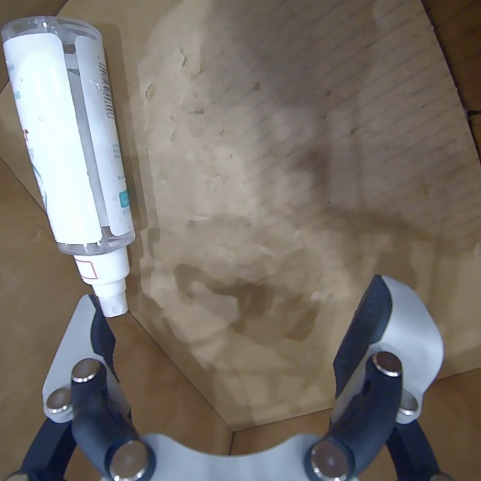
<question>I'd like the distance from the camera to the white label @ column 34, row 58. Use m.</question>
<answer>Estimated at 0.096 m.</answer>
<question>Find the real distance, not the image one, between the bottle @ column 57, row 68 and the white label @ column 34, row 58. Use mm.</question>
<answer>It comes to 8 mm.</answer>
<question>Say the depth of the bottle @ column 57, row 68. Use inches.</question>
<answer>3.9 in from the camera.</answer>
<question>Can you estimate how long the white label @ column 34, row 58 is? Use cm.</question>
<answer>My estimate is 8.8 cm.</answer>
